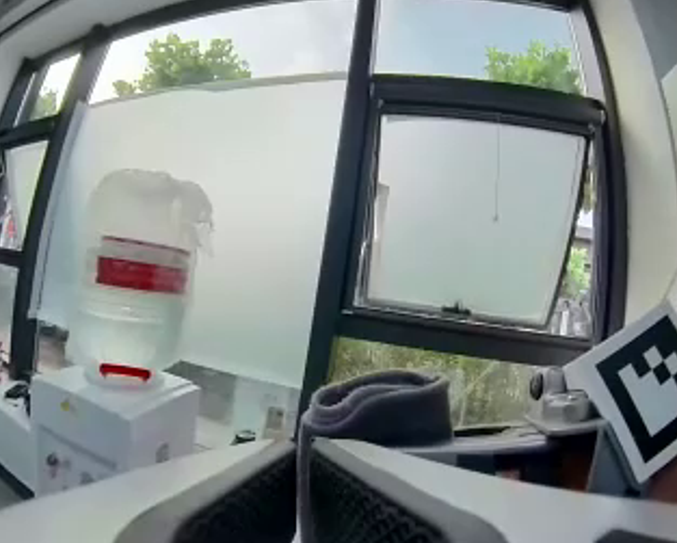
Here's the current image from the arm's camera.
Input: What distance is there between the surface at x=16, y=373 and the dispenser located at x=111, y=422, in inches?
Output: Best guess: 63.4 in.
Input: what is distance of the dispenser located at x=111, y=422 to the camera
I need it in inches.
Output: I'd say 19.4 in.
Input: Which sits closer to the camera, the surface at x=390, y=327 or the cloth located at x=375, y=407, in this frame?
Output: Closer: the cloth located at x=375, y=407
